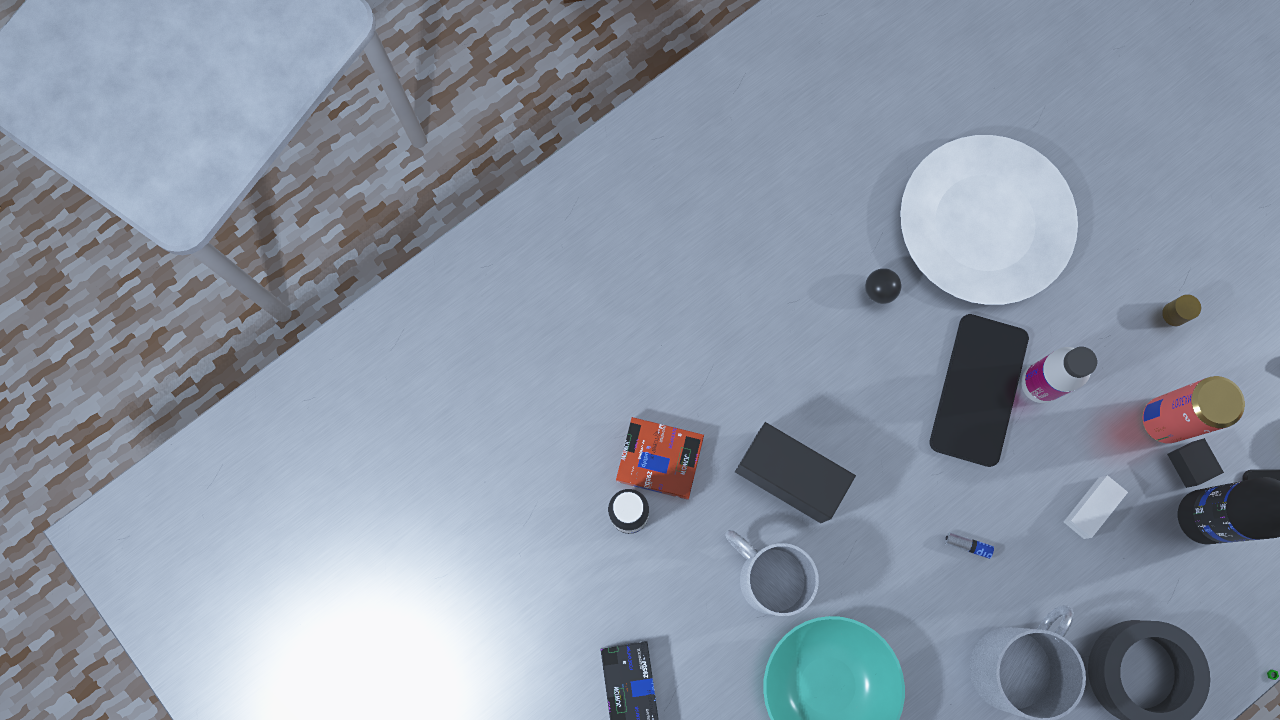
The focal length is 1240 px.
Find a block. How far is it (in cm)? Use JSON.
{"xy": [1095, 507], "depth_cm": 133.0}
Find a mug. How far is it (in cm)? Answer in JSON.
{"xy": [776, 577], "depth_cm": 133.8}
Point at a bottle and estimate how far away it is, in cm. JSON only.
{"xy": [628, 511], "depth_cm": 124.7}
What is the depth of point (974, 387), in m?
1.372
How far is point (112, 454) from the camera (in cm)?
206.0
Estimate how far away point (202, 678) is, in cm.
132.3
